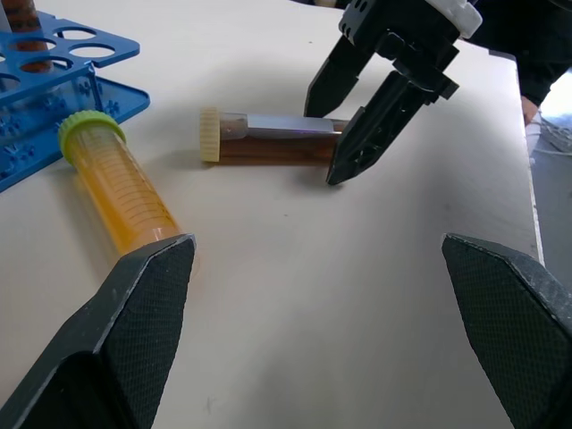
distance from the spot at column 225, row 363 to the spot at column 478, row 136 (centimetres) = 28.2
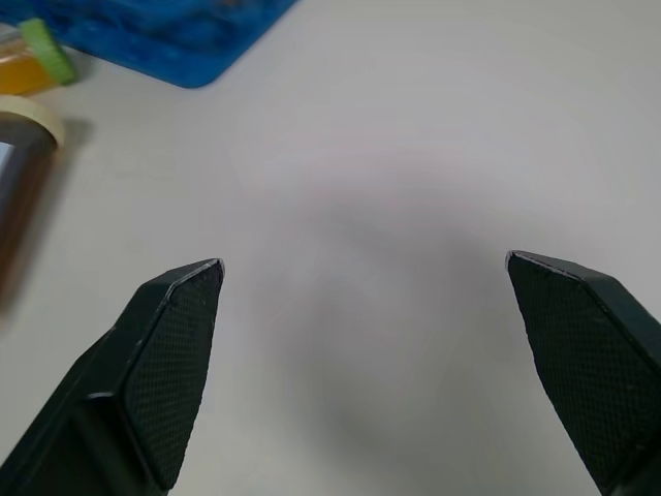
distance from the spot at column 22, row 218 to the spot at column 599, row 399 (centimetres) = 22.1
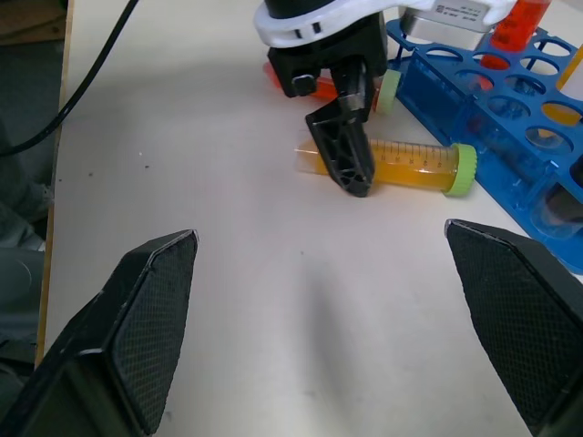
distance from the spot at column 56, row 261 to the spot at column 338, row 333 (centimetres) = 16.4
